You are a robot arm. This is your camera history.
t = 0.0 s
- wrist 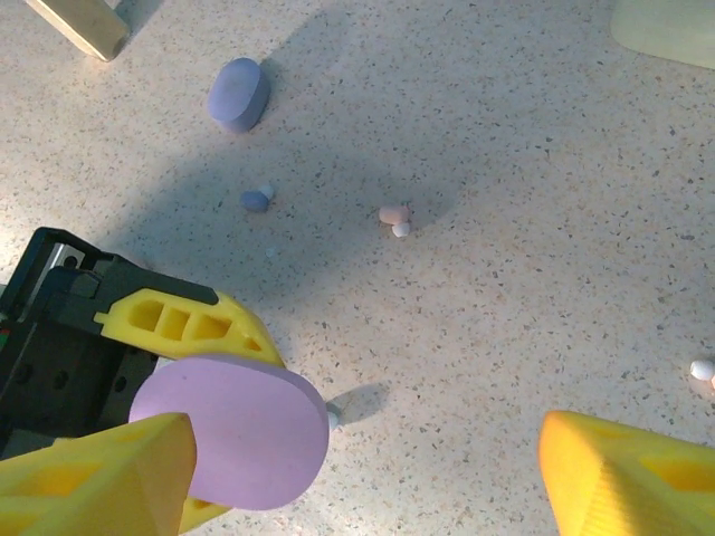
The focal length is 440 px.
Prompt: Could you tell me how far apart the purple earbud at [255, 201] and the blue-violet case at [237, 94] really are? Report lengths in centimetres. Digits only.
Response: 9.0

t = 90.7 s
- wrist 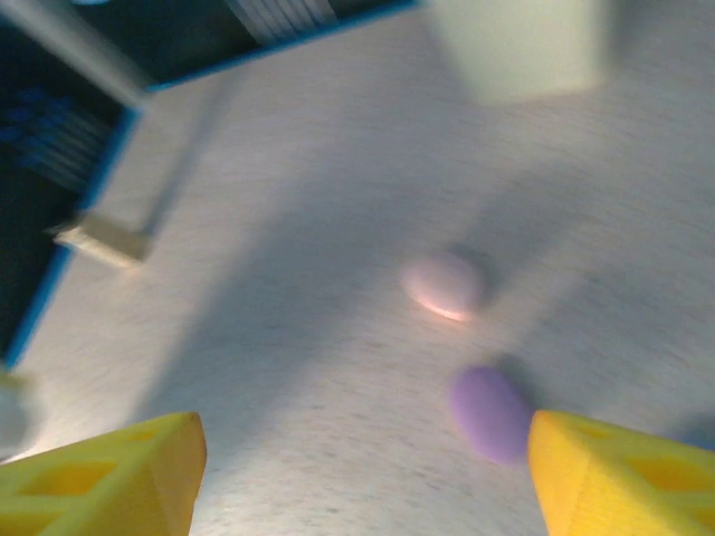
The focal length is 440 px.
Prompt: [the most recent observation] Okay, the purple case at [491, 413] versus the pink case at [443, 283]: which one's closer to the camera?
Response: purple case

